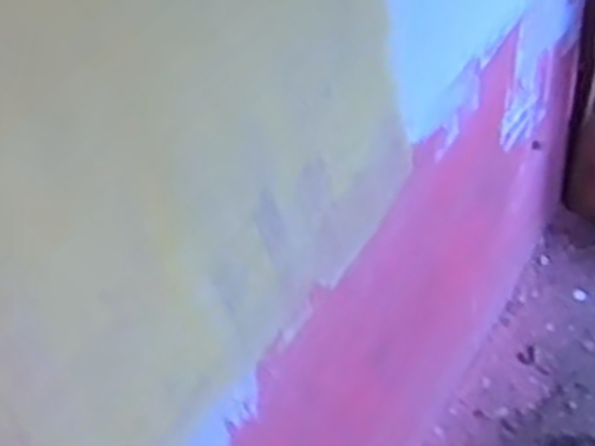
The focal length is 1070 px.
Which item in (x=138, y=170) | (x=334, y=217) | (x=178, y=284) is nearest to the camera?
(x=138, y=170)

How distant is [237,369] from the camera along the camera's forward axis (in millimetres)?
899

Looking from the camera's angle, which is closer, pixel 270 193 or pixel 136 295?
pixel 136 295

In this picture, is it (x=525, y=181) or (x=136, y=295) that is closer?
(x=136, y=295)

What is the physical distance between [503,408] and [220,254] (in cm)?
84.6

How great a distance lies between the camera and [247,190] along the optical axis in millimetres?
799

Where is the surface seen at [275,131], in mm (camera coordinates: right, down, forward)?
(-16, -67, 793)

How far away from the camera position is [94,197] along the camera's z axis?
0.648 metres

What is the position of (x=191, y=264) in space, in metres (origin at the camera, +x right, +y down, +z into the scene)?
(-0.074, 0.029, 0.782)

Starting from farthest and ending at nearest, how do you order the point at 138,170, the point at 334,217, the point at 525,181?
the point at 525,181 > the point at 334,217 > the point at 138,170

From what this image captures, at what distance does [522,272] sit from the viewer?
1.642 m

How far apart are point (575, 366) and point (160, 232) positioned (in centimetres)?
99.5

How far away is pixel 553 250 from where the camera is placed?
5.390ft

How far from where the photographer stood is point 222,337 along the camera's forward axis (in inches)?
33.67

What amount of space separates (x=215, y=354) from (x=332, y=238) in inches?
7.12

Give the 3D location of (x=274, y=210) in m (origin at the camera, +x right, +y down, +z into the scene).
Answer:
(-0.017, -0.010, 0.836)

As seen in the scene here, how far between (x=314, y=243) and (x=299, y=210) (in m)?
0.074

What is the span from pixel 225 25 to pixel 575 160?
102.9cm

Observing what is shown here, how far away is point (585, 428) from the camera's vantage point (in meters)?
1.507

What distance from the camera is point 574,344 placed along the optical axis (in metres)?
1.586

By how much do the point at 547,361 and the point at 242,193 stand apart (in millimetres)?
906

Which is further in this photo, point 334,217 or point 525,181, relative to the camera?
point 525,181

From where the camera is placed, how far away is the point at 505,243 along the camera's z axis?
152.5 centimetres
